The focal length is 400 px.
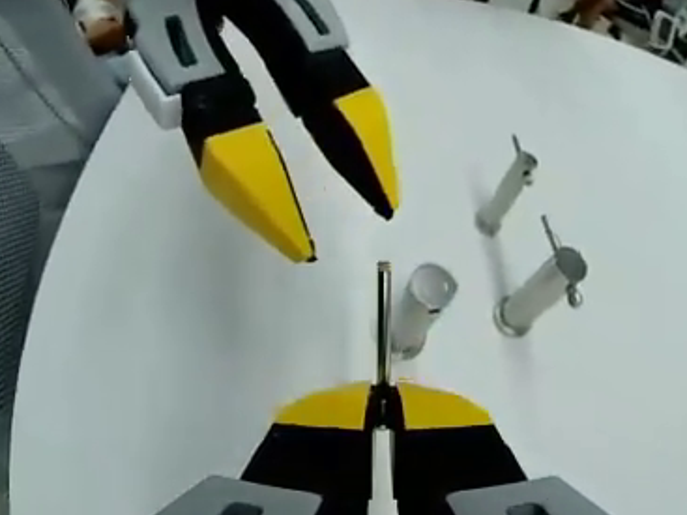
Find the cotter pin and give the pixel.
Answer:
(380, 302)

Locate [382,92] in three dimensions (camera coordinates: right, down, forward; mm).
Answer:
(33, -138, 313)

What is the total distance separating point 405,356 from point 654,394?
0.176 m

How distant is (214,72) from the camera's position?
0.117 metres

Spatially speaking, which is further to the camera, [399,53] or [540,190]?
[399,53]

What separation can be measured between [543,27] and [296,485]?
61.3cm

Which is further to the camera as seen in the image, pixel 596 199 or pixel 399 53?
pixel 399 53

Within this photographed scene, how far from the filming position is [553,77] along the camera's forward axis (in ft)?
1.215

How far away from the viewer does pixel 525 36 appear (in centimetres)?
42.1

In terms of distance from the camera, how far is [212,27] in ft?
0.411

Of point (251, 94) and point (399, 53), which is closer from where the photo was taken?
point (251, 94)

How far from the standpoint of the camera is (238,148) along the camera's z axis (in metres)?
0.114

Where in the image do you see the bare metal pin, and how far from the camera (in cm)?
(418, 302), 14.9 cm

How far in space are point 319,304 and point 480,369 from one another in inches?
3.69

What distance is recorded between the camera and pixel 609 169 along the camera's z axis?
0.298m

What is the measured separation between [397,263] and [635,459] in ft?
0.656

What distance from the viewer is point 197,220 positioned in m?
0.231

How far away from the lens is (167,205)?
234 mm

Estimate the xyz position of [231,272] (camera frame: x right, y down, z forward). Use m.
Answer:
(-0.063, 0.009, 0.216)
